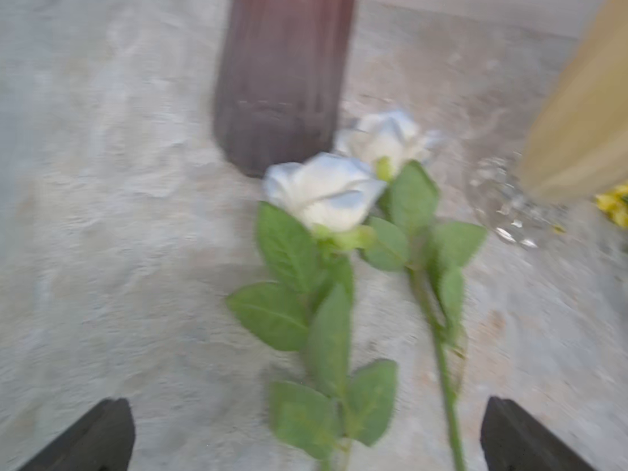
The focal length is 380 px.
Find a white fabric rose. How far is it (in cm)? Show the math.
Pixel: (329, 190)
Endpoints: (286, 163), (366, 215)
Apparent size = √((366 − 286)² + (215 − 163)²) = 95 px
Actual size ≈ 6.1 cm
Depth = focal length × actual size / apparent size = 380 × 6.1 / 95 = 24.4 cm
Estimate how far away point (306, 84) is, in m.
0.238
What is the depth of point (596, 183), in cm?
25.6
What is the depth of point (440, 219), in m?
0.314
